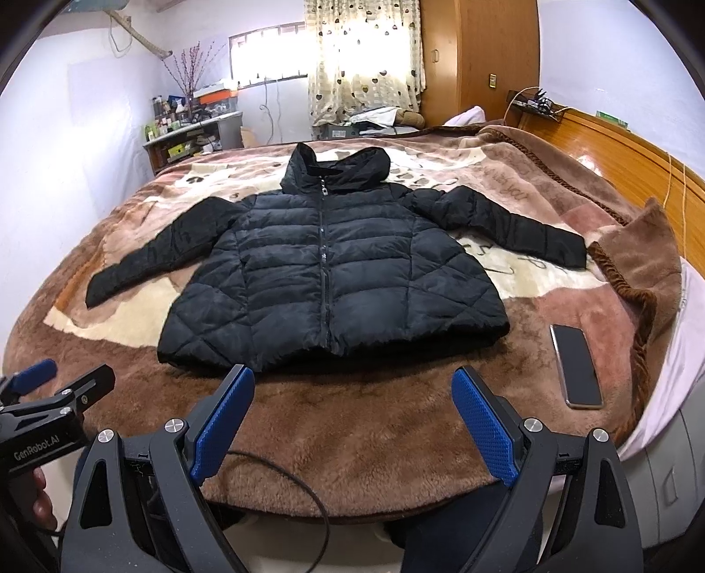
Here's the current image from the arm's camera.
depth to the spot at (473, 142) - 97.7 cm
the spot at (447, 301) range from camera - 34.5 cm
depth excess of the spot at (222, 145) over the spot at (412, 313) - 127.9 cm
